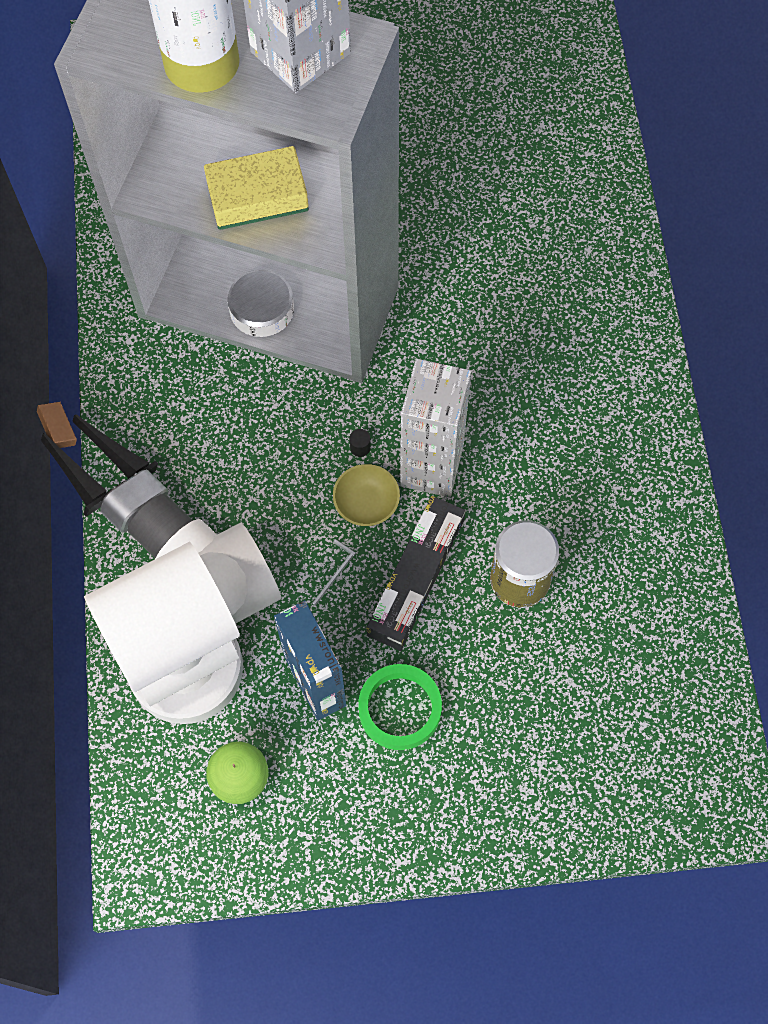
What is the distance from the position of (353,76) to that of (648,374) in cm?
63.2

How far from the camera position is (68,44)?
144.2 centimetres

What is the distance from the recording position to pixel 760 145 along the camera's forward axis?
2.80m

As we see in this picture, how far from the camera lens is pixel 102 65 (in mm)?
1433

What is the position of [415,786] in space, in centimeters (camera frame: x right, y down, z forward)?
(3.7, 32.0, 166.6)

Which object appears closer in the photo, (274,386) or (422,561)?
(422,561)

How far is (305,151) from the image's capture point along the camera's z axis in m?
1.69

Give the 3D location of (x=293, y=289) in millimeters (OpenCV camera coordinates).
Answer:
(-120, -296, 1902)

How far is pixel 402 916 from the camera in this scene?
2.26m

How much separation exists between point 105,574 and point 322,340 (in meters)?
0.41

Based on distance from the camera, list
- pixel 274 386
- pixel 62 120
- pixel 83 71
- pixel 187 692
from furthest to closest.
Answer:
pixel 62 120, pixel 274 386, pixel 187 692, pixel 83 71

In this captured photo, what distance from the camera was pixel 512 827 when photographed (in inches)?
64.86

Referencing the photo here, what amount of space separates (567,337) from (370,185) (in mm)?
446

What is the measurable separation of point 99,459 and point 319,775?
1.631 ft

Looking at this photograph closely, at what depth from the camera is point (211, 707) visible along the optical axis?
5.478ft

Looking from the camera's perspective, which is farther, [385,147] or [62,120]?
[62,120]

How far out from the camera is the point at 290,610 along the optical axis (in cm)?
157.0
